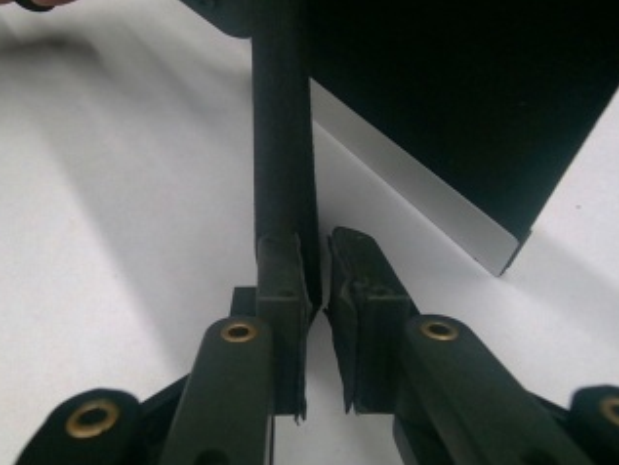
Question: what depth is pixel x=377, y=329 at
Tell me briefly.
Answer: The z-distance from the camera to pixel x=377, y=329 is 3.0 inches.

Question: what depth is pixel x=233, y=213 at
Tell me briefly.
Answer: The z-distance from the camera to pixel x=233, y=213 is 6.7 inches.

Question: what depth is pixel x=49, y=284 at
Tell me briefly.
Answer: The z-distance from the camera to pixel x=49, y=284 is 5.8 inches.

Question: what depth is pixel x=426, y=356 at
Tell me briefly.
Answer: The z-distance from the camera to pixel x=426, y=356 is 2.5 inches.

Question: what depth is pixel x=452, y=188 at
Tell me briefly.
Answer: The z-distance from the camera to pixel x=452, y=188 is 6.0 inches.

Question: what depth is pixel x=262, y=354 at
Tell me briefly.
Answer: The z-distance from the camera to pixel x=262, y=354 is 2.5 inches.

